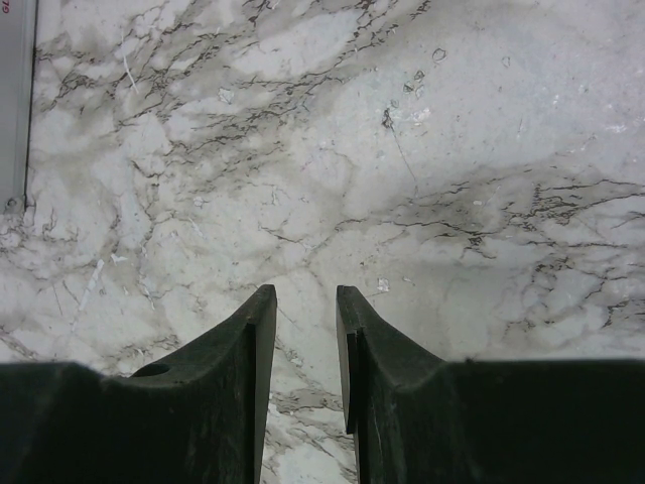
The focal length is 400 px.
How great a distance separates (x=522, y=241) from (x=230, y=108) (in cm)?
17.2

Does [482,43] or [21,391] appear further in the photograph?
[482,43]

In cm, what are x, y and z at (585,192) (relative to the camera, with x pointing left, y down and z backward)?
(-10.9, -2.2, -16.4)

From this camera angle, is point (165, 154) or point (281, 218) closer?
point (281, 218)

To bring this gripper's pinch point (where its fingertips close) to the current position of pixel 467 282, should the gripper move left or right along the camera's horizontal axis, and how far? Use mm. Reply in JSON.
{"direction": "right", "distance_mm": 76}

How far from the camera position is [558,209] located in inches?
6.66

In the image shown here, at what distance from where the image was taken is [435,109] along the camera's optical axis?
0.18 meters

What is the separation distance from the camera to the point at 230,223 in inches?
9.73

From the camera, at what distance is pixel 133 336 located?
0.31m

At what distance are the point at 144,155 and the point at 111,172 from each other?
0.04 m

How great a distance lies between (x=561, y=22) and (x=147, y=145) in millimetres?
239

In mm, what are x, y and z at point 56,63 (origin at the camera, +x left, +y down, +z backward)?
(195, -132, -285)

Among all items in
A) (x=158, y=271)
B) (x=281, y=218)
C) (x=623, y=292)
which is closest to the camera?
(x=623, y=292)

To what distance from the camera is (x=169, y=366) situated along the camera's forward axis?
75 mm

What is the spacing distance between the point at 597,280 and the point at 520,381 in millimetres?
168

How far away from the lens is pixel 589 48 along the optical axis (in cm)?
15.3

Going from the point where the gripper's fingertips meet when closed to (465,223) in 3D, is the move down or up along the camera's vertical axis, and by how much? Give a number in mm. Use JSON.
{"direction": "up", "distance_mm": 28}

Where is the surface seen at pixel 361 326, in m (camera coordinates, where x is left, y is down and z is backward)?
(-0.009, 0.021, -0.100)

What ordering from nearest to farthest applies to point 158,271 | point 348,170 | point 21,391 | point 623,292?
point 21,391 < point 623,292 < point 348,170 < point 158,271

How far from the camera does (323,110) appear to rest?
0.21m

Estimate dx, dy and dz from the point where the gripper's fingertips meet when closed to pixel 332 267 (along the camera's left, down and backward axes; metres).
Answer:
(-0.011, -0.005, -0.074)

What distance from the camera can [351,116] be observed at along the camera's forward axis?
0.20m

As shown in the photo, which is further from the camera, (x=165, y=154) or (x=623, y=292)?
(x=165, y=154)

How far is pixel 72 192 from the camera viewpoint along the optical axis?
1.011 ft

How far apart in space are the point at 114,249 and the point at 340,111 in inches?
8.18

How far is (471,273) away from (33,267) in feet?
1.22

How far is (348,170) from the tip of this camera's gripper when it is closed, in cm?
8.3
